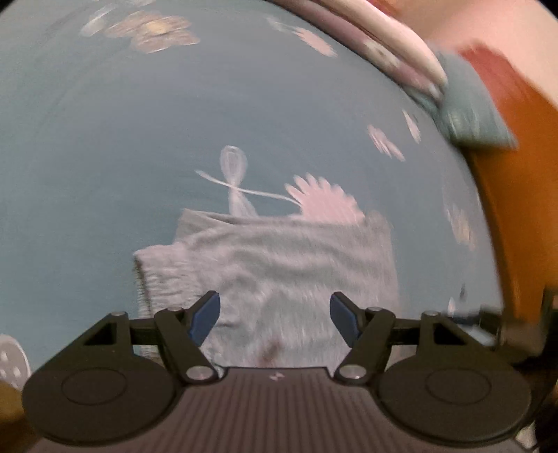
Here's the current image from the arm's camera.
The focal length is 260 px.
depth difference (pixel 413,220 farther than pixel 209,198): 20.0 cm
pixel 383,295 depth estimate: 31.5 cm
pixel 356,248 z-depth: 32.4 cm
3D dist pixel 289,339 to pixel 209,198: 16.7 cm
distance from camera to pixel 173,119: 28.3 cm
pixel 239,222 range from camera: 26.5 cm
depth of pixel 289,339: 23.0 cm
dist pixel 413,220 to pixel 356,248: 23.1 cm
